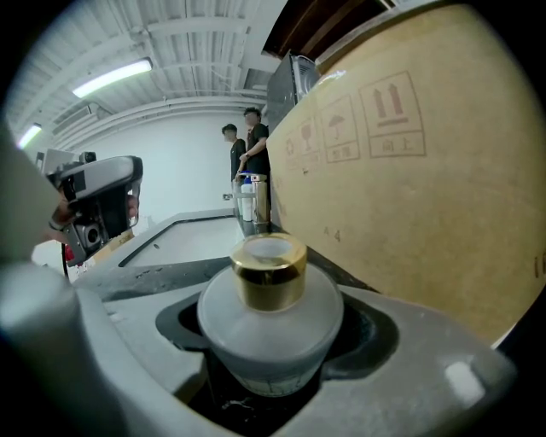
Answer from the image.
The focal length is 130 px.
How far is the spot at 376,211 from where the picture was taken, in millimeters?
109 millimeters

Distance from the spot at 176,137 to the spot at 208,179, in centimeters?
108.9 centimeters

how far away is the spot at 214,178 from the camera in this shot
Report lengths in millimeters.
2349 millimeters

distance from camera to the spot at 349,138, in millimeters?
112 millimeters

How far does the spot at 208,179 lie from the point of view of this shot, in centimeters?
230.9 centimeters

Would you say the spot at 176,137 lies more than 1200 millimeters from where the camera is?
yes

